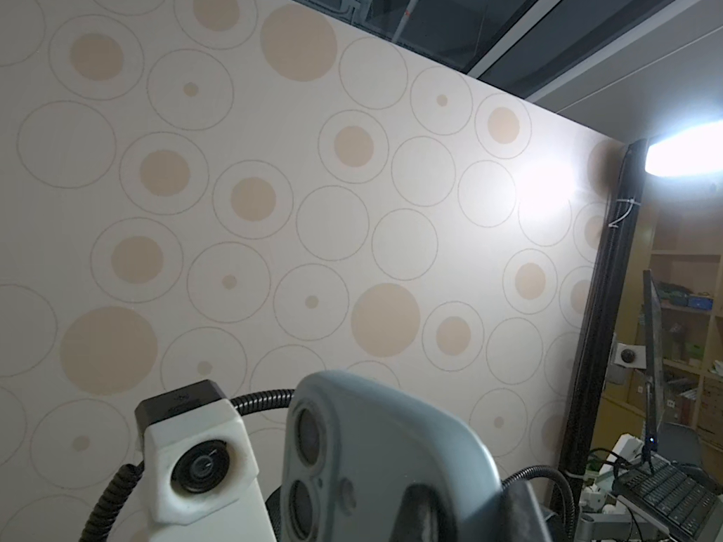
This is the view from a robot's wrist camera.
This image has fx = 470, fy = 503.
Estimate the distance from the camera to the spot at [524, 484]. [millimeters] Answer in JSON.
=> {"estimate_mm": 87}
how far away is the spot at [123, 432] from the camera in this shot
[millimeters] Answer in JSON.
=> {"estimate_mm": 708}
Please report the distance between the lens and the spot at [94, 469]. [millimeters] Answer in JSON.
=> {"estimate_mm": 706}
How far is the spot at [336, 451] from me, looking through this camera in millimeters? Answer in JSON.
=> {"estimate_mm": 126}
In this picture, how far from the camera is the spot at [524, 359] in millimeters? Answer in JSON.
=> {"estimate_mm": 767}
What distance separates the spot at [198, 486] from the camera in millimeters? Answer in JSON.
=> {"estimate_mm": 202}
What's the as-the-crow-flies distance from the spot at [198, 486] to the spot at [123, 432] in millimeters? Answer in JSON.
=> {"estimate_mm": 569}
How far do you reckon the spot at [94, 469] is from the spot at [524, 359] in millimeters? Answer in JSON.
=> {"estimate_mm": 610}
